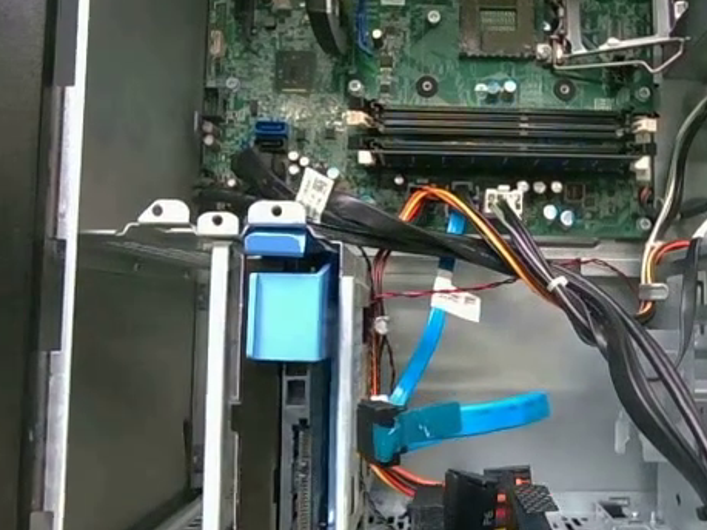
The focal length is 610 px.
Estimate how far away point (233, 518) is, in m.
0.187
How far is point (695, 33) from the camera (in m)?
0.300
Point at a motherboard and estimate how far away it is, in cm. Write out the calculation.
Location: (385, 31)
Opposite edges: (207, 71), (649, 71)
Size in the image = 649 - 207 = 442 px
True size: about 23.9 cm
Depth = focal length * true size / size in the image = 610 * 23.9 / 442 = 33.0 cm
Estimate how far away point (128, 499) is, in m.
0.246
